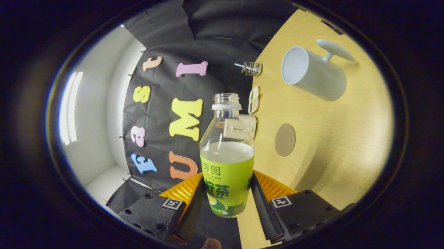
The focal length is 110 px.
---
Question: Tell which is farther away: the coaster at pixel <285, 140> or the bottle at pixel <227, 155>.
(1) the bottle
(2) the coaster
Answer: 2

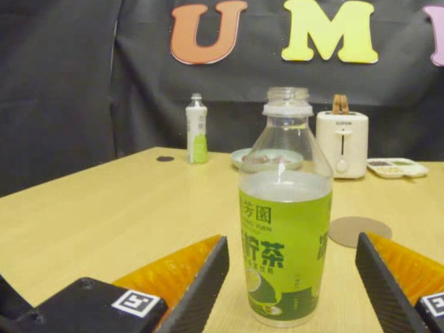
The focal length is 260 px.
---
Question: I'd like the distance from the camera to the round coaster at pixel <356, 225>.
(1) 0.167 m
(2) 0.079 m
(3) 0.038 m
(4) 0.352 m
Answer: 4

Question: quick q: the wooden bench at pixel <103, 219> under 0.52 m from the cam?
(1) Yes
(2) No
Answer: 1

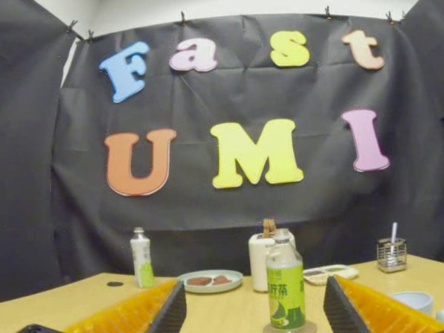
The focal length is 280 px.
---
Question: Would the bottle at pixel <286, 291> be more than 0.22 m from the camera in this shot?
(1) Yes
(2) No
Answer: 1

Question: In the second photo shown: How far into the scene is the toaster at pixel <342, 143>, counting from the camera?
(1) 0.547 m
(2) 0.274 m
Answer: 1

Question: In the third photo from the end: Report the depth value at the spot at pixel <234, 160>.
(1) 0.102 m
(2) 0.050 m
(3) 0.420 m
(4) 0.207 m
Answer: 1

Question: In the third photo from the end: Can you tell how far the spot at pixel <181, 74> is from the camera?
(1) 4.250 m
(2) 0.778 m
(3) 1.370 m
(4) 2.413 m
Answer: 2

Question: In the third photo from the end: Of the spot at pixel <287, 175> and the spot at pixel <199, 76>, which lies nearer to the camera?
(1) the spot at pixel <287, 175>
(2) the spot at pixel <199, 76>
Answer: 1

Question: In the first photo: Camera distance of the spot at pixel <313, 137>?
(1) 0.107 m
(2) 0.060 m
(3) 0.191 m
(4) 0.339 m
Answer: 3

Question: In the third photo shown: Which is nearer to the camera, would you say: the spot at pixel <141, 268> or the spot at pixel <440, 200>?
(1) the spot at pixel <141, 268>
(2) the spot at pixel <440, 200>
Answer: 1

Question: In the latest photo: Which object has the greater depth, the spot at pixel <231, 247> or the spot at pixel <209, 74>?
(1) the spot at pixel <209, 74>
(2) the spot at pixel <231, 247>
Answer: 1

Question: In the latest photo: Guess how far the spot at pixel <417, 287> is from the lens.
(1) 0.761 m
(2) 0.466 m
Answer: 2

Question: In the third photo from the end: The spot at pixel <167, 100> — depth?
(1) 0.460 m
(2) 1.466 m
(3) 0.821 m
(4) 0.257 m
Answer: 3

